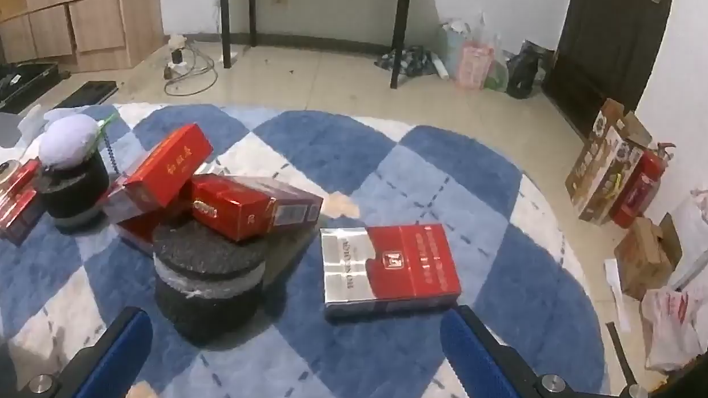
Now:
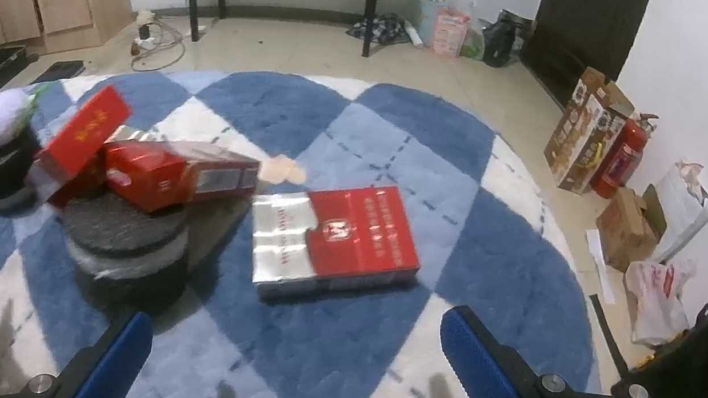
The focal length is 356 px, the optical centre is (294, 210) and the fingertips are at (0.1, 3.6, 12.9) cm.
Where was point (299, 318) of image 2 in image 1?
[358, 336]
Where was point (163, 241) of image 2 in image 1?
[249, 267]
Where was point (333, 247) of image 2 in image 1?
[390, 275]
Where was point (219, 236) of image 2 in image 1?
[284, 263]
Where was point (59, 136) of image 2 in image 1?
[151, 168]
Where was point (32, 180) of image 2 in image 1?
[107, 203]
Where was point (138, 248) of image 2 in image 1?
[229, 273]
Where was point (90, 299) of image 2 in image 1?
[171, 316]
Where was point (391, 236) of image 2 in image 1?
[438, 266]
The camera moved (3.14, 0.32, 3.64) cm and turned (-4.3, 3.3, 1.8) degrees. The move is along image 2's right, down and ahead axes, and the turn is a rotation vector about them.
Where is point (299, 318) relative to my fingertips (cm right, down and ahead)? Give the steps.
Same point in image 1: (358, 336)
Lens distortion: too large to triangulate
Estimated depth: about 21.6 cm
Right of the camera: about 0.3 cm
Down from the camera: about 6.8 cm
Offset = (right, down, depth) - fingertips = (0.3, 6.8, 21.6) - (0.1, 3.6, 12.9) = (0.2, 3.2, 8.7) cm
Between the fingers? no
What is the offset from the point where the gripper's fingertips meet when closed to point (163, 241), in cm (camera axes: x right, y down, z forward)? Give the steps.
Same point in image 1: (249, 267)
Lens distortion: too large to triangulate
Estimated depth: about 18.4 cm
Right of the camera: about -7.1 cm
Down from the camera: about 1.7 cm
Offset = (right, down, depth) - fingertips = (-7.1, 1.7, 18.4) - (0.1, 3.6, 12.9) = (-7.2, -1.9, 5.5) cm
Between the fingers? no
